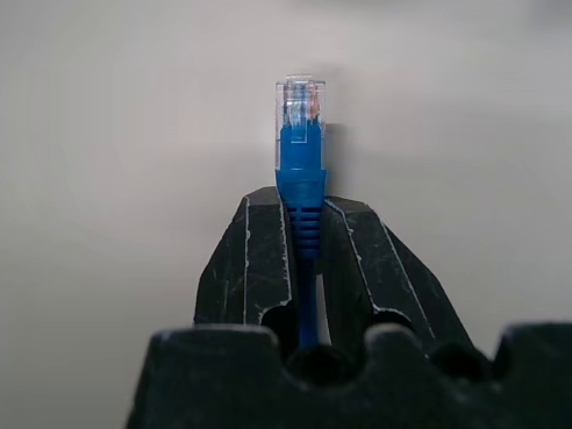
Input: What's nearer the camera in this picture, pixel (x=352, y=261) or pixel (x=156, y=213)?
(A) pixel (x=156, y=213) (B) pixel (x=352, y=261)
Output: (B) pixel (x=352, y=261)
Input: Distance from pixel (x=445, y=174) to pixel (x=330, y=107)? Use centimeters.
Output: 3 centimetres
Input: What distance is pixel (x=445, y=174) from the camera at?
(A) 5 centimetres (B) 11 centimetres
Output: (B) 11 centimetres
